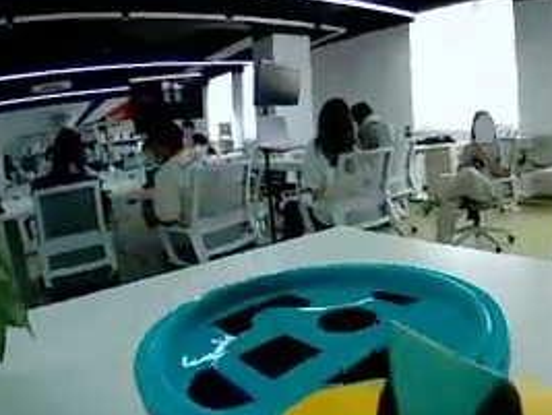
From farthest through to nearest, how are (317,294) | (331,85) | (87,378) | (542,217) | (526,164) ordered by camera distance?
(331,85)
(526,164)
(542,217)
(87,378)
(317,294)

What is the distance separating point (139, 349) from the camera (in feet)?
0.722

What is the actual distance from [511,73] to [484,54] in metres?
0.440

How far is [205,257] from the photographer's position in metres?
2.444

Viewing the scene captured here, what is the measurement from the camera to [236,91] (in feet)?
20.801

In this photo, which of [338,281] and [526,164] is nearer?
[338,281]

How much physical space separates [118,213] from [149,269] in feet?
1.354

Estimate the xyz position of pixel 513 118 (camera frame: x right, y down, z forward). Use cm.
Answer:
(269.6, -105.1, 439.5)

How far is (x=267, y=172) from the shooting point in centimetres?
359.9

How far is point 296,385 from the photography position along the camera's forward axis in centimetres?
18.2

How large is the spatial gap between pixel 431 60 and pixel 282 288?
18.401ft

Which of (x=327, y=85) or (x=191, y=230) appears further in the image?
(x=327, y=85)

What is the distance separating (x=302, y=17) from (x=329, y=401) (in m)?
6.251

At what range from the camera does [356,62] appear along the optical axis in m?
6.093

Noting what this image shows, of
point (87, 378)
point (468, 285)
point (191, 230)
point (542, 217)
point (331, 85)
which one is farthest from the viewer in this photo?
point (331, 85)

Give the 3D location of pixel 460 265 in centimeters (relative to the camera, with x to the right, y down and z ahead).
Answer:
(36.8, 12.1, 81.8)

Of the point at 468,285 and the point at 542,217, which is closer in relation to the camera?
the point at 468,285

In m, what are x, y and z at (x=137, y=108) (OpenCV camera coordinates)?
(-1.135, -0.732, 3.253)

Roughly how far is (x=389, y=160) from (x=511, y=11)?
3.140 m

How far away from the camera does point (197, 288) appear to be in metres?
0.898

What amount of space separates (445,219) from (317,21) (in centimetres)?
406.4

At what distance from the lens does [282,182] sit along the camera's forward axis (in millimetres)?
3987

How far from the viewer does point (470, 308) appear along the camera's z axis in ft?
0.702
